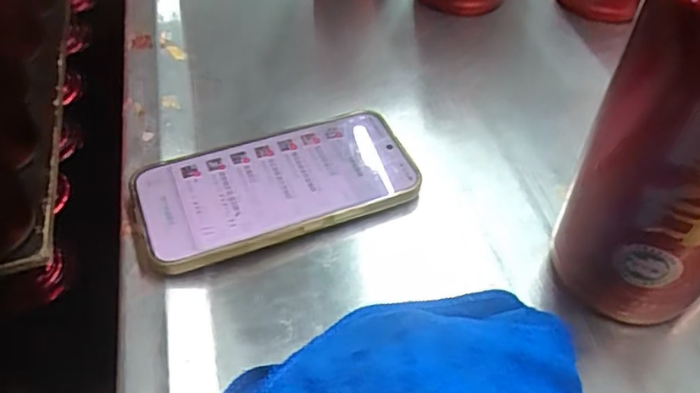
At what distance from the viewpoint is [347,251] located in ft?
1.099

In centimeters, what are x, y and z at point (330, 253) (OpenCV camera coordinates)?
(-1.1, 3.2, 33.4)

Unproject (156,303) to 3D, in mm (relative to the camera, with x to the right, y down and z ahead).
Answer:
(-99, 55, 307)

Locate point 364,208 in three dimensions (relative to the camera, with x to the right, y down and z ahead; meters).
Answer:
(0.008, 0.007, 0.339)

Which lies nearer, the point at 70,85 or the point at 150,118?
the point at 150,118

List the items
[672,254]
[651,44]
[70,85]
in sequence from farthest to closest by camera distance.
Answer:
[70,85]
[672,254]
[651,44]

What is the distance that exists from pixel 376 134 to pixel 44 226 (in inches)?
13.99

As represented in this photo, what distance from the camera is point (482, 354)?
233 millimetres

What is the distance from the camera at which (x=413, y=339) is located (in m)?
0.245

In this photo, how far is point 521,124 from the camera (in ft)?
1.278

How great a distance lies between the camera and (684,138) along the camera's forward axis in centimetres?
21.0

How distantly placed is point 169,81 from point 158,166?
0.097 m

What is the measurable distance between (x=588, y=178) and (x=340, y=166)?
0.446 feet

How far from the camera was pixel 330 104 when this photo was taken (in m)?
0.414

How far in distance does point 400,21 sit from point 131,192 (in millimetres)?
258

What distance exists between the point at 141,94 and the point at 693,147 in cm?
33.8

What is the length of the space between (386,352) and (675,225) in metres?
0.124

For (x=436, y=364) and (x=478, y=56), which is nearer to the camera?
(x=436, y=364)

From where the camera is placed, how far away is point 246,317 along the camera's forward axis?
0.306 m

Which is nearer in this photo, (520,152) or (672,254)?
(672,254)

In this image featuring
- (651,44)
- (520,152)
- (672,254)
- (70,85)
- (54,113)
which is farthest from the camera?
(70,85)

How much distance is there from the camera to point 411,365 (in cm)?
23.0

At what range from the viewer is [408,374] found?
0.744 ft
